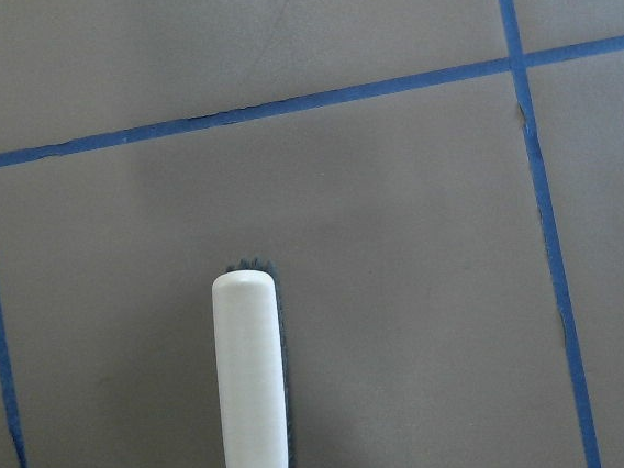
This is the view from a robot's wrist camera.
In this picture, how far from the camera is point x=47, y=19?
(A) 0.602 metres
(B) 0.975 metres
(C) 0.372 metres
(C)
For this image, determine the depth of point x=408, y=302.
(A) 0.108 metres
(B) 0.243 metres
(C) 0.366 metres
(D) 0.162 metres
(C)
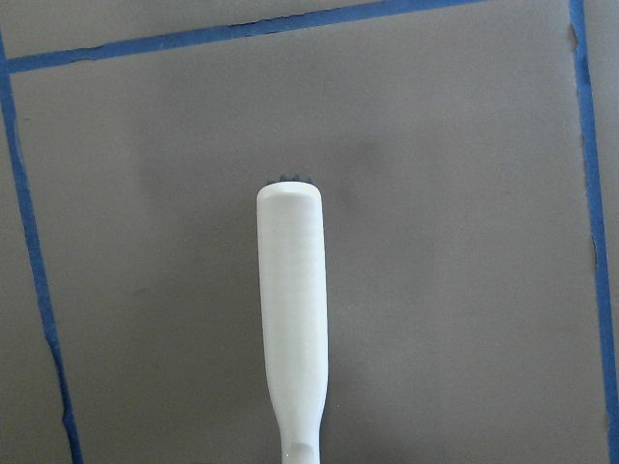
In this picture, how far from the camera is point x=283, y=255?
(A) 0.131 metres
(B) 0.187 metres
(C) 0.265 metres
(C)
For this image, determine the depth of point x=54, y=45.
(A) 0.313 metres
(B) 0.601 metres
(C) 1.156 metres
(D) 2.222 metres
(A)
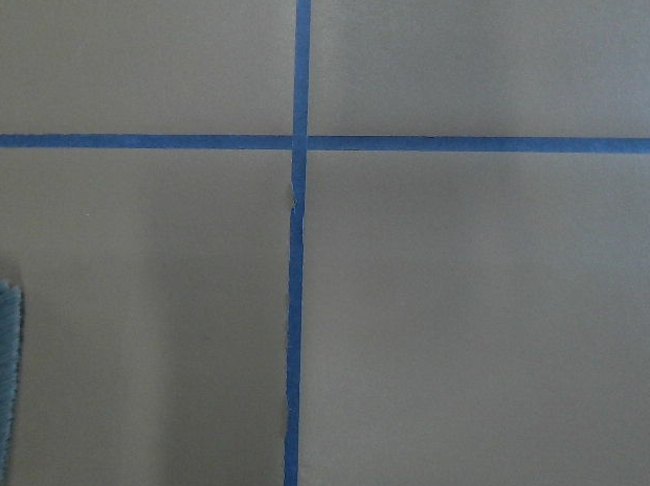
In this picture, how far from the camera is point x=471, y=393?
(A) 0.596 metres
(B) 1.079 metres
(C) 0.182 metres
(D) 0.330 metres
(D)
For this image, determine the depth of point x=621, y=471.
(A) 0.206 metres
(B) 0.504 metres
(C) 0.322 metres
(D) 0.132 metres
(C)
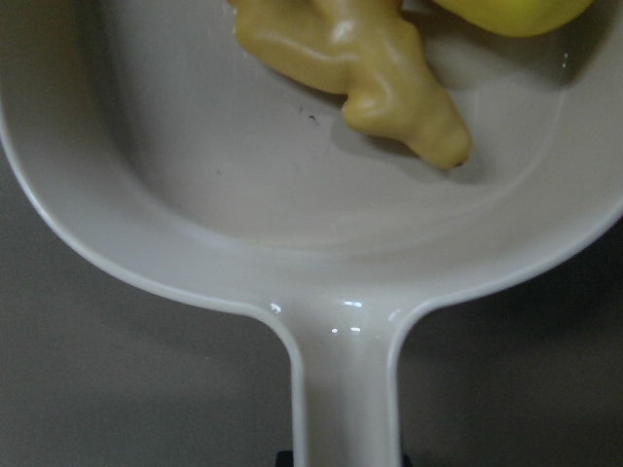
In this picture, how far from the camera is point x=161, y=164?
(A) 0.065 metres
(B) 0.341 metres
(C) 0.196 metres
(D) 0.113 metres
(C)
For this image, determine the depth of point x=220, y=141.
(A) 0.194 metres
(B) 0.340 metres
(A)
